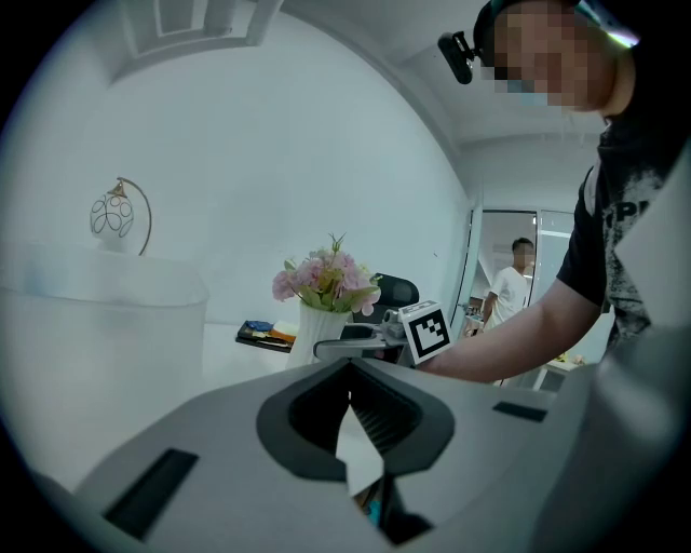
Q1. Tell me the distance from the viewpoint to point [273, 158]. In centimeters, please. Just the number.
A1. 51.2

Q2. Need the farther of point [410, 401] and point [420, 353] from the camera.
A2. point [420, 353]

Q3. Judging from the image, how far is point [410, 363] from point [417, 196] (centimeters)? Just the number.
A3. 123.6

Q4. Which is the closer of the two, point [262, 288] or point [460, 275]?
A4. point [262, 288]

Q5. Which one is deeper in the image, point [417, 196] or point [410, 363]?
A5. point [417, 196]

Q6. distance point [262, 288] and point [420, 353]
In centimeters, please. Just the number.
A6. 57.8

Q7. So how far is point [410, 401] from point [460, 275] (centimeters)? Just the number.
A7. 245.4

